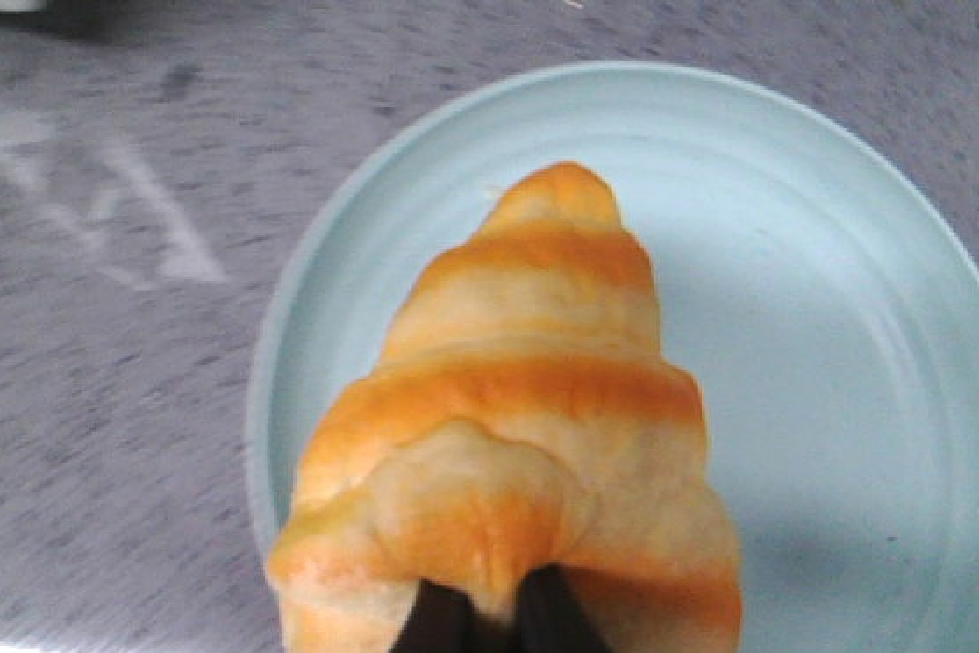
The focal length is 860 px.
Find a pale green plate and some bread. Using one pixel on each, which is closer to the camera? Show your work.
Pale green plate: at (843, 351), depth ~ 24.9 cm
Bread: at (511, 423), depth ~ 12.2 cm
Comparison: 12.2 < 24.9
Closer: bread
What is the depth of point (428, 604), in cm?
10.2
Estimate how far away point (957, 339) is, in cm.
23.8
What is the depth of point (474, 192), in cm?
23.7
